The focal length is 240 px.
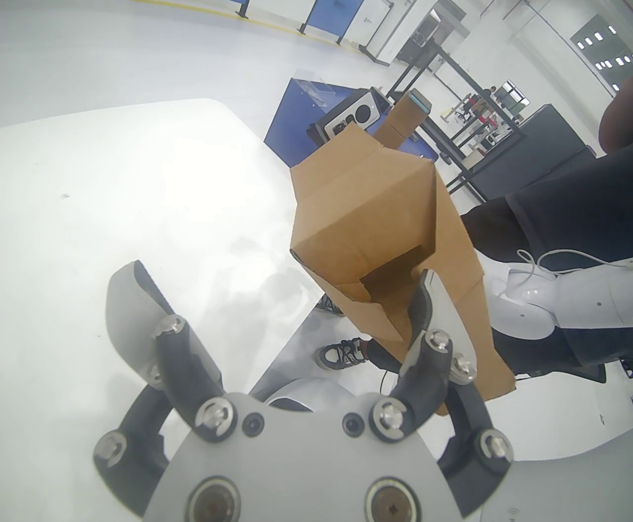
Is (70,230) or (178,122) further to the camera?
(178,122)

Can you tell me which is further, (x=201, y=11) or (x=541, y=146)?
(x=541, y=146)

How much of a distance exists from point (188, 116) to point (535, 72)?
308.78 inches

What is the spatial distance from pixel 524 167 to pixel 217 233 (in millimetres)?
4351

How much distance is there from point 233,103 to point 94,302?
2.14m

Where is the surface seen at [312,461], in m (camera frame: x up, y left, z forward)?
(-0.044, -0.001, 0.050)

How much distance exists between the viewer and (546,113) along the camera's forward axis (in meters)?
2.86

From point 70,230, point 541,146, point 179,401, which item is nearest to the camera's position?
point 179,401

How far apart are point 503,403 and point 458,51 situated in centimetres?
752.9

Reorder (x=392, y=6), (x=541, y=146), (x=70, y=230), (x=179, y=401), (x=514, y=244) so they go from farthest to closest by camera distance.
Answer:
(x=392, y=6) → (x=541, y=146) → (x=514, y=244) → (x=70, y=230) → (x=179, y=401)

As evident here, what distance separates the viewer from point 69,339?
270 mm

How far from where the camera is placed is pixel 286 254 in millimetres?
510

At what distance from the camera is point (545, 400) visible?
6.723 feet

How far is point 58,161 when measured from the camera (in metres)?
0.36

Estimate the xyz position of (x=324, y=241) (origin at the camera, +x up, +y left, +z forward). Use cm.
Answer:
(1.0, -0.9, 12.8)

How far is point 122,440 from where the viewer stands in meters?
0.06

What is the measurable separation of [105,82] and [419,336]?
214.7 centimetres

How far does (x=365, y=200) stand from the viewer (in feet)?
0.39

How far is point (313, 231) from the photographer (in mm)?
129

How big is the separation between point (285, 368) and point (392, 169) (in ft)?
3.60

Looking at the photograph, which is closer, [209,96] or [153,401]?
[153,401]

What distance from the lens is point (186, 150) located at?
51.2cm

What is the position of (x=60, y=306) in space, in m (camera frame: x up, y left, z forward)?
(-0.058, 0.315, 0.281)
